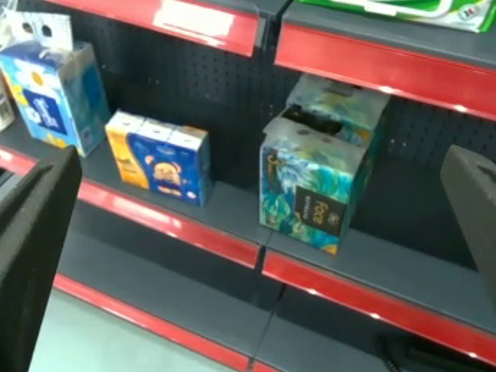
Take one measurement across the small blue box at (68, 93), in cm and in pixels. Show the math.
Physical size ≈ 14.9 cm
Opposite edges: (20, 107), (101, 84)
Apparent size = √((101 - 20)² + (107 - 84)²) = 84 px
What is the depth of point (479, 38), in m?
0.41
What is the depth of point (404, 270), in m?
0.71
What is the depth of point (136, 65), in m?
0.99
